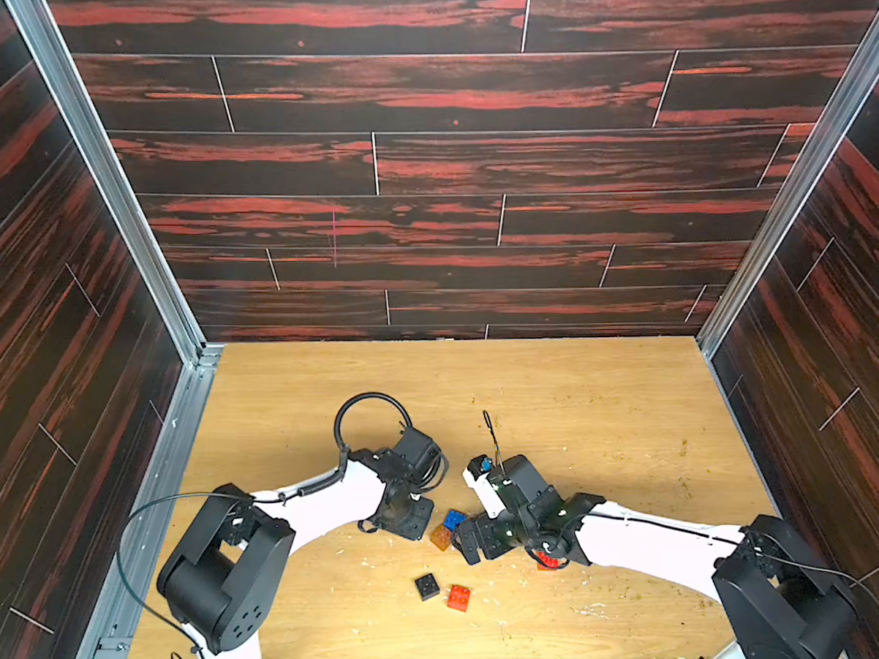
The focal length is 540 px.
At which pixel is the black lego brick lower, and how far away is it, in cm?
(425, 585), 87.1 cm
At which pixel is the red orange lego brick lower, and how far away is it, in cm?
(458, 598), 85.7 cm
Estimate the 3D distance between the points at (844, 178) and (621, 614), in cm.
78.3
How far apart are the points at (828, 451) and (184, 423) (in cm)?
119.5
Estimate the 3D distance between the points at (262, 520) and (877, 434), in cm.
86.7
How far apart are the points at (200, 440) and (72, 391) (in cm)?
26.8
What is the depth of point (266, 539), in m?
0.48
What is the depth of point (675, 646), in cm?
83.0
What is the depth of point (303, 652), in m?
0.83
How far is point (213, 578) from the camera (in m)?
0.49
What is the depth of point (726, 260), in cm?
108.2
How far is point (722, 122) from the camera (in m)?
0.86
